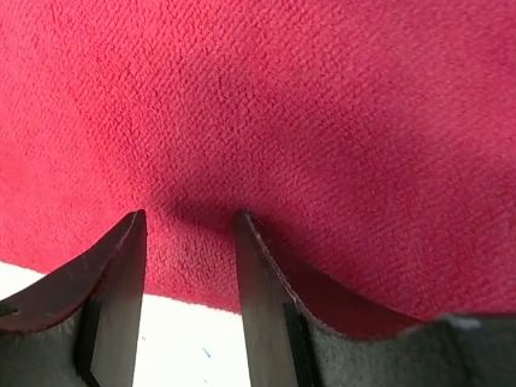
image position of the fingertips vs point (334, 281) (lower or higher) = higher
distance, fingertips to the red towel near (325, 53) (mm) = 66
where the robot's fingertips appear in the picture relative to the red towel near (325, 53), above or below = below
